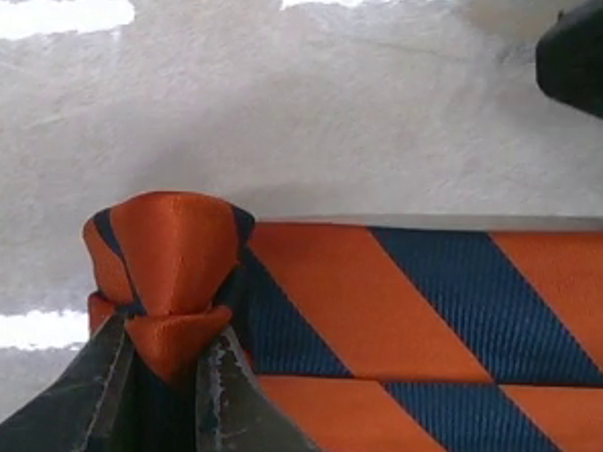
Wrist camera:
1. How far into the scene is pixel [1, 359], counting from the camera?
18.6 centimetres
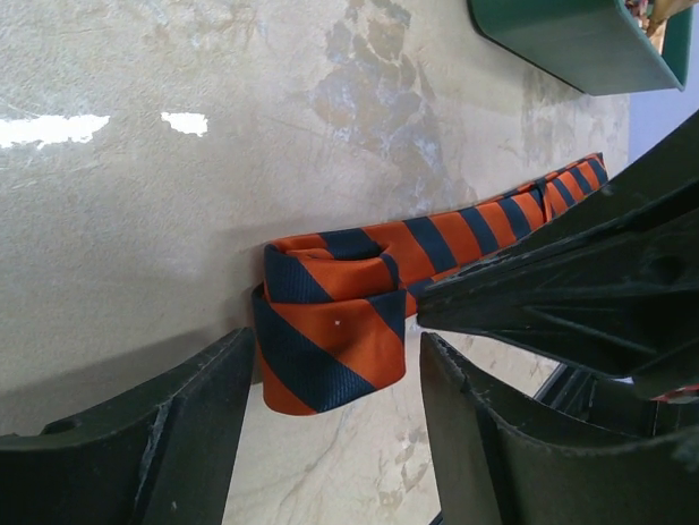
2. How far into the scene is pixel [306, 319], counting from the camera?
14.7 centimetres
